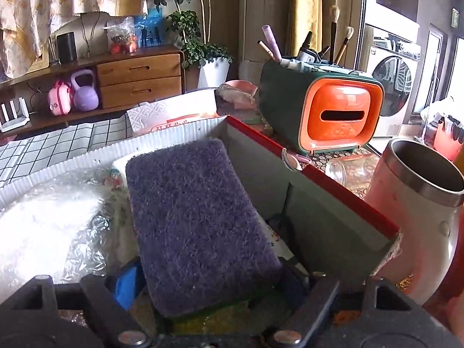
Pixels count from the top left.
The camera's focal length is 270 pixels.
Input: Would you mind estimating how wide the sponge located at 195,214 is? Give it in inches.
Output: 2.6 in
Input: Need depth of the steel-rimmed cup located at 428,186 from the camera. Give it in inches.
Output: 5.7 in
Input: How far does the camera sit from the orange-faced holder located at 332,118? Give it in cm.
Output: 37.5 cm
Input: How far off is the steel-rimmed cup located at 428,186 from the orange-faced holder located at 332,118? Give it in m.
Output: 0.263 m
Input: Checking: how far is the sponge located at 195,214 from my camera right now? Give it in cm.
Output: 14.5 cm
